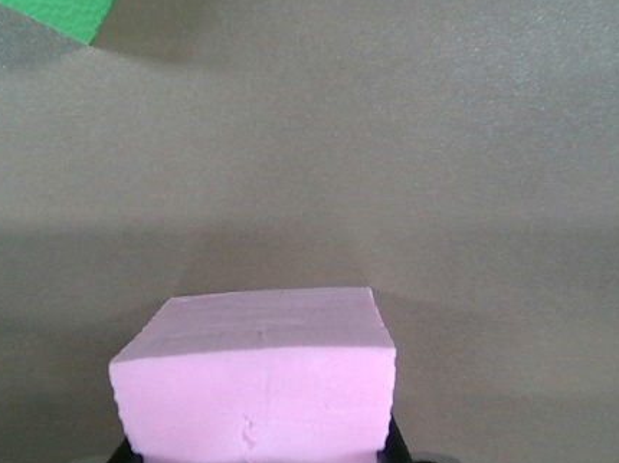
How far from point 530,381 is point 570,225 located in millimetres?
53

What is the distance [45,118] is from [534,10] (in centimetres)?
15.4

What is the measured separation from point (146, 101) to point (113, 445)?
0.11 metres

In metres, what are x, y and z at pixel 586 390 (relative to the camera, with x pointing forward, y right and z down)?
(0.182, 0.090, 0.052)

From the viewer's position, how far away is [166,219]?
0.18 metres

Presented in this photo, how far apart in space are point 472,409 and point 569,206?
0.238 ft

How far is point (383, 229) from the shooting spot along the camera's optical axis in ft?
0.58

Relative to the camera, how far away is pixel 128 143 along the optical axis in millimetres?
173

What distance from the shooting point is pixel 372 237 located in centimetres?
17.6

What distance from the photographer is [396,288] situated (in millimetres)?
178

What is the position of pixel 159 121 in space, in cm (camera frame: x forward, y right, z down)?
(17.2, -4.7, -3.4)

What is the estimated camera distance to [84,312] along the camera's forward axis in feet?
0.59

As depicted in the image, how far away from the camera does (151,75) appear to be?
17.0 cm

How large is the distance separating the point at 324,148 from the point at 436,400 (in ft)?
0.29

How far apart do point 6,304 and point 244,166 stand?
9.1 cm

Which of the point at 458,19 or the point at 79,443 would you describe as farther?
the point at 79,443

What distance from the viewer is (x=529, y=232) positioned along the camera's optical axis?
17.5cm

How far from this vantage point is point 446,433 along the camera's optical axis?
185mm

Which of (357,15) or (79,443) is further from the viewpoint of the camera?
(79,443)

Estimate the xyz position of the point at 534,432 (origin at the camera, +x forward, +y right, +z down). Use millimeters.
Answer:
(185, 74, 66)
